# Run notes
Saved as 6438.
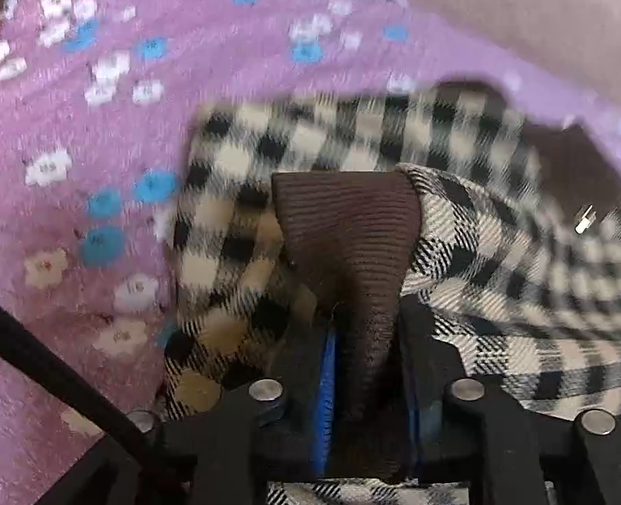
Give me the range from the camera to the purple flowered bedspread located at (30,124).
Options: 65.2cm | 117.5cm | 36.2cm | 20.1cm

20.1cm

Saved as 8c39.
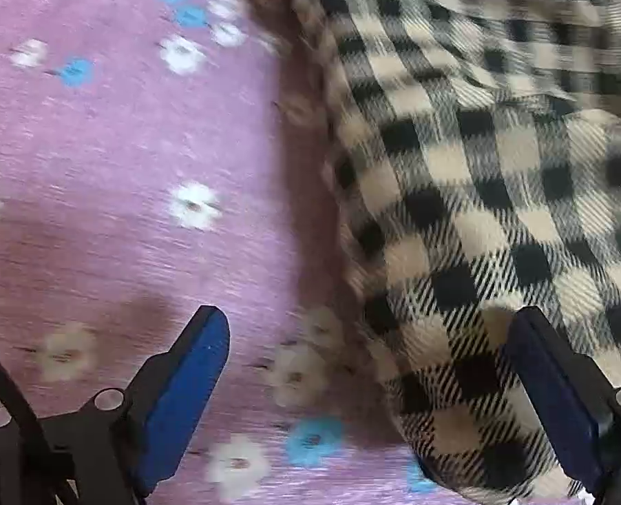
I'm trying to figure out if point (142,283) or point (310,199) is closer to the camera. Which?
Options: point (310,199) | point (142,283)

point (142,283)

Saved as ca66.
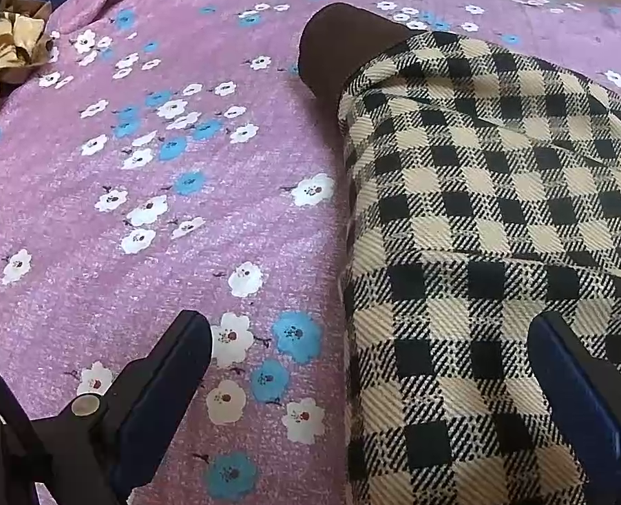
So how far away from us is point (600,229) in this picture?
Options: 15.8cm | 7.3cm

15.8cm

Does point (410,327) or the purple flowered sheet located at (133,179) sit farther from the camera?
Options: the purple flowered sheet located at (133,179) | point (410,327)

the purple flowered sheet located at (133,179)

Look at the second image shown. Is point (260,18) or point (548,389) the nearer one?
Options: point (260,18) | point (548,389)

point (548,389)

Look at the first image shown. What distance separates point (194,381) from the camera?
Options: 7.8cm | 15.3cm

15.3cm

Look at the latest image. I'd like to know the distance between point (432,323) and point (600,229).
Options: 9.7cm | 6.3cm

9.7cm

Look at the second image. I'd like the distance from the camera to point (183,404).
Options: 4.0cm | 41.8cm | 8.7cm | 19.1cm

8.7cm

